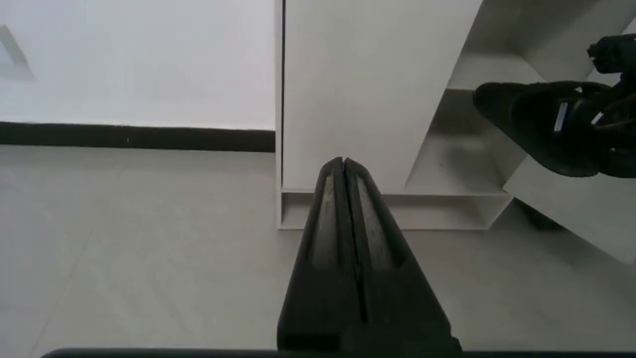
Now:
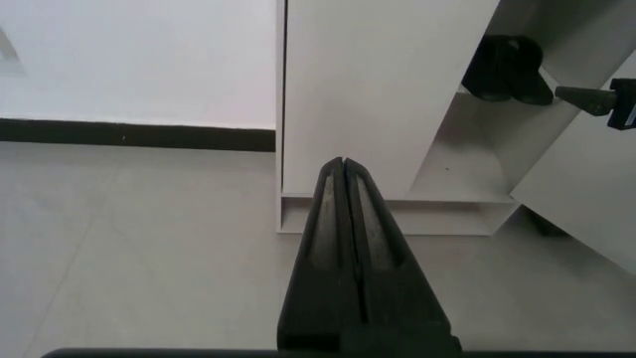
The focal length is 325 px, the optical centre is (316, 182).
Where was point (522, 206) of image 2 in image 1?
[515, 199]
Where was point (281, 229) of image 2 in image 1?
[282, 225]
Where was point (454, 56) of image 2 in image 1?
[443, 51]
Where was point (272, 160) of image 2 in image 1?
[273, 160]
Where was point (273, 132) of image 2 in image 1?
[273, 133]
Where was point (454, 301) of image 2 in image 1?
[452, 293]
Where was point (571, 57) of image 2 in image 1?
[555, 54]
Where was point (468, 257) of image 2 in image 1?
[464, 250]
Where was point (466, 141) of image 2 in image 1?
[459, 138]
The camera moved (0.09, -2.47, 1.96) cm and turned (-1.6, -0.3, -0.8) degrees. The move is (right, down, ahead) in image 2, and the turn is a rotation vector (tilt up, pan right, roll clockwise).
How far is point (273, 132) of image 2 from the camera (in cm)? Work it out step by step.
Match in image 1: (273, 133)
Lens distortion: small
Without the rotation = (273, 133) rotated by (1.6, 0.3, 0.8) degrees = (275, 123)
Shift in y = 123 − 132 = -9 px, too small to triangulate
Depth ≈ 74.8 cm
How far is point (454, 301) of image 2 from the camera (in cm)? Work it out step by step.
Match in image 1: (452, 293)
Lens distortion: small
Without the rotation = (452, 293) rotated by (1.6, 0.3, 0.8) degrees = (451, 285)
Shift in y = 285 − 301 = -16 px
Pixels from centre = 285 − 182 = 103 px
Depth = (focal length × move down − pixels from centre × move ahead) / shift = (325 × (-2.47) − 103 × 1.96) / (-16) = (-802.75 − 201.88) / (-16) = -1004.63 / (-16) = 62.8 cm
